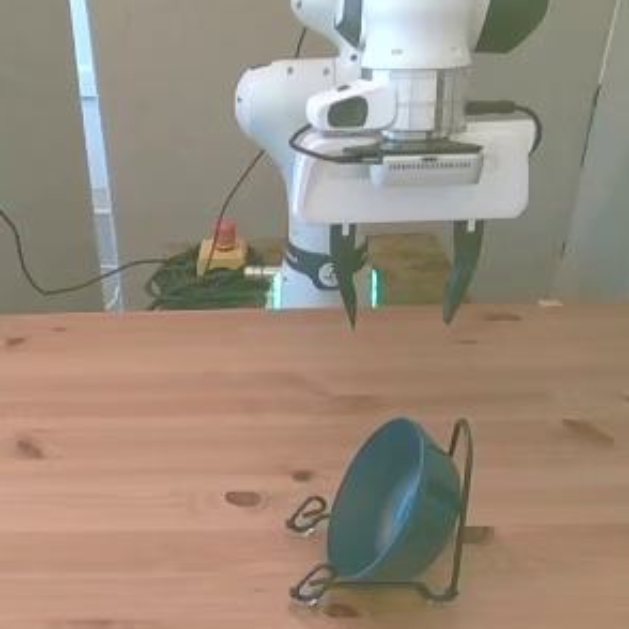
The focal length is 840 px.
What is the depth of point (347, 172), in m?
0.70
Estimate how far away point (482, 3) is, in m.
0.70
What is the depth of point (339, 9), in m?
0.71
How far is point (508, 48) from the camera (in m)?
0.73
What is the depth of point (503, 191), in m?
0.71
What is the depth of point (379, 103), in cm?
66.0
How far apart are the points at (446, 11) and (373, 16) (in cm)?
5.5
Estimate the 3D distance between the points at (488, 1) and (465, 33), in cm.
7.9
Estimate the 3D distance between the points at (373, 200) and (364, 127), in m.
0.07
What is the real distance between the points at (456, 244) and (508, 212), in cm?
4.9
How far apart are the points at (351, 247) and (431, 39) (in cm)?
17.8
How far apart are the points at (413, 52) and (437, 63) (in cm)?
2.0
